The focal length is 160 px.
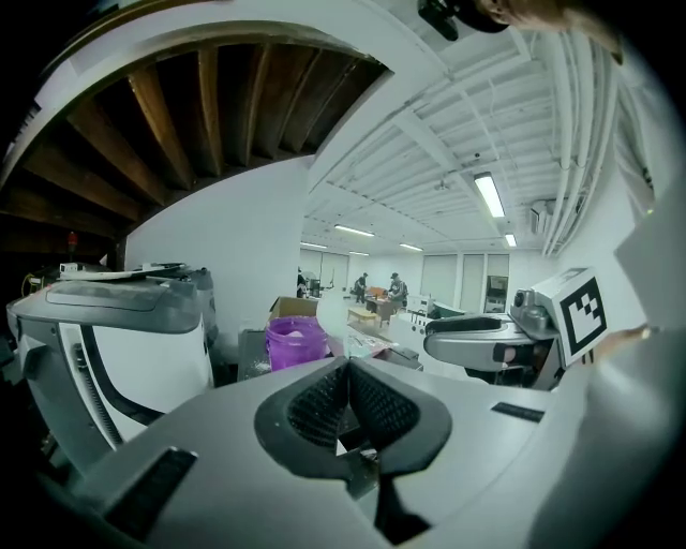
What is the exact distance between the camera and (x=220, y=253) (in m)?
1.309

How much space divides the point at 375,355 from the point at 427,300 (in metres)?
5.212

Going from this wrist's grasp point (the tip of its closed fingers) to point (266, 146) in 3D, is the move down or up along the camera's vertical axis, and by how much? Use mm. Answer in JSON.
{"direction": "up", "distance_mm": 1249}

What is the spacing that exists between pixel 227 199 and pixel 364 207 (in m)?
2.504

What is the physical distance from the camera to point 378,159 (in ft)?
5.700

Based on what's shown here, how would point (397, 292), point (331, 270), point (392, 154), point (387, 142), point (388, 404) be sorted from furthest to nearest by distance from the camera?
point (331, 270) → point (397, 292) → point (392, 154) → point (387, 142) → point (388, 404)

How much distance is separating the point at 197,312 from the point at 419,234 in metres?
4.767

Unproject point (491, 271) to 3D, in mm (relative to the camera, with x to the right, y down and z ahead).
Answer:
(4549, -149, 4038)

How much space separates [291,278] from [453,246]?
15.883 ft

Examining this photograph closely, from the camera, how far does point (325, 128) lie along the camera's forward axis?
1273 millimetres

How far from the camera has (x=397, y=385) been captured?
0.067m

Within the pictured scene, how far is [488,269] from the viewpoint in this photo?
4111 mm

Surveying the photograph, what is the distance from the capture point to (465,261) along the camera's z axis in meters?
4.612

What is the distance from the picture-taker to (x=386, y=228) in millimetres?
4254

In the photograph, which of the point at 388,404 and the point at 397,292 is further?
the point at 397,292

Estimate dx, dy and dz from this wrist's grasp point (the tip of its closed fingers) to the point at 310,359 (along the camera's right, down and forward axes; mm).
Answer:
(-89, 142, 242)

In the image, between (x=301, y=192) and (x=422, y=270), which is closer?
(x=301, y=192)

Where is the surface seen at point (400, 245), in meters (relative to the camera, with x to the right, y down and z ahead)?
(1.752, -1.001, 4.937)

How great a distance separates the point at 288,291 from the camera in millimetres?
1887

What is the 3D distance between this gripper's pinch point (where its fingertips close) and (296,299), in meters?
1.214

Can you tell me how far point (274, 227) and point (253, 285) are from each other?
2.140 feet

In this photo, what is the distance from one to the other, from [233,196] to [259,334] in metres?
1.371

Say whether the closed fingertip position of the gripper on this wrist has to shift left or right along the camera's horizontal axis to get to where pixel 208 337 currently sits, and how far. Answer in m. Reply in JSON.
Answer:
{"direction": "left", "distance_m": 0.946}

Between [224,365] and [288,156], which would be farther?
[288,156]

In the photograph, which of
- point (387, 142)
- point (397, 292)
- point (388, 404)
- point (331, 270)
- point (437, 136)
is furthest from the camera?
point (331, 270)

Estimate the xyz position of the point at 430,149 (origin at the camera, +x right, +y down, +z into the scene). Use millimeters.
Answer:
(815, -1215, 1210)

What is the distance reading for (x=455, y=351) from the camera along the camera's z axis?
13.0cm
